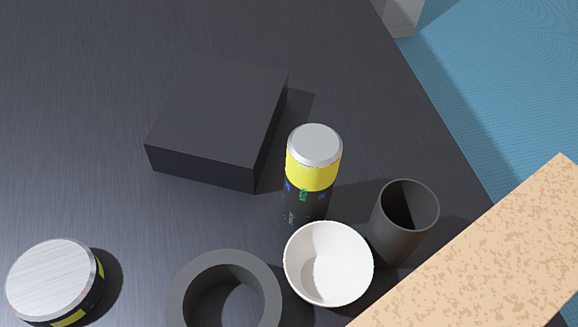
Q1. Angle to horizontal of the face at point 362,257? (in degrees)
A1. ~70°

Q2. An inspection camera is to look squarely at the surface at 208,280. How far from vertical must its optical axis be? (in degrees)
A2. ~90°

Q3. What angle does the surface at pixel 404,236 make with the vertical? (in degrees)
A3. ~1°

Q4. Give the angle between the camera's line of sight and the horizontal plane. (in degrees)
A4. ~55°

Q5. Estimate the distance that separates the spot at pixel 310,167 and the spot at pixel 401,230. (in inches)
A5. ~4.0 inches

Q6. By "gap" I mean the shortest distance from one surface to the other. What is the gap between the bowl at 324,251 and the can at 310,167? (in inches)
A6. ~0.5 inches

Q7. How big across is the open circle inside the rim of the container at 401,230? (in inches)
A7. ~2.2 inches

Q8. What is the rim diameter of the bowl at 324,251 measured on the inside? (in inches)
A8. ~3.4 inches

